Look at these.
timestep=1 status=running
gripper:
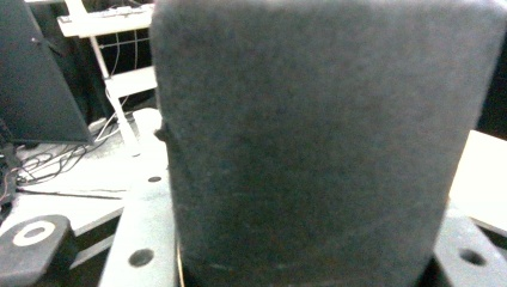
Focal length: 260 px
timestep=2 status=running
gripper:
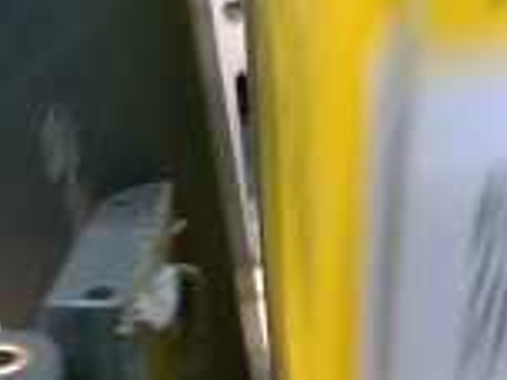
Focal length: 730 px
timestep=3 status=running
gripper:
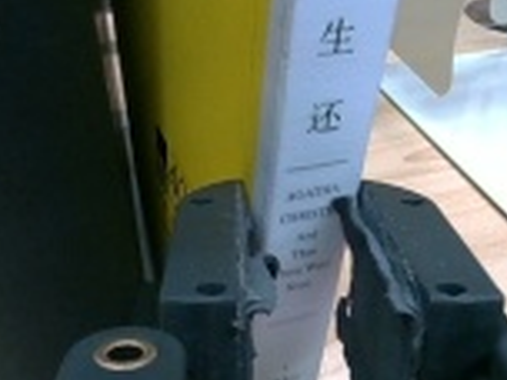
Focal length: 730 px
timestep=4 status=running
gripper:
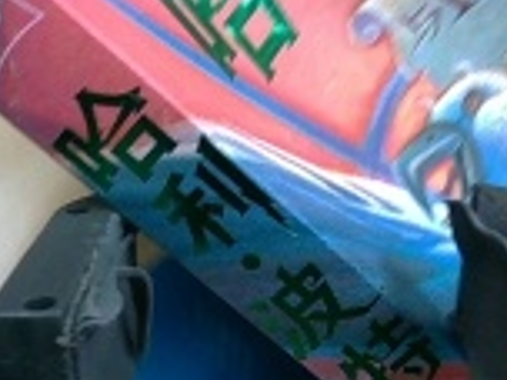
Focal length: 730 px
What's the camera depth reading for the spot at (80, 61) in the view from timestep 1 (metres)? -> I'd estimate 1.43 metres.
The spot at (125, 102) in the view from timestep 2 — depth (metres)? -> 0.10 metres or so.
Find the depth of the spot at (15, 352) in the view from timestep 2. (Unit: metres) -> It's roughly 0.07 metres from the lens.
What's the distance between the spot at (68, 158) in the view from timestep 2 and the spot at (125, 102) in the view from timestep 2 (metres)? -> About 0.01 metres, straight-line.
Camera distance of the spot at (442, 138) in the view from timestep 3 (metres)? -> Somewhere near 0.28 metres.
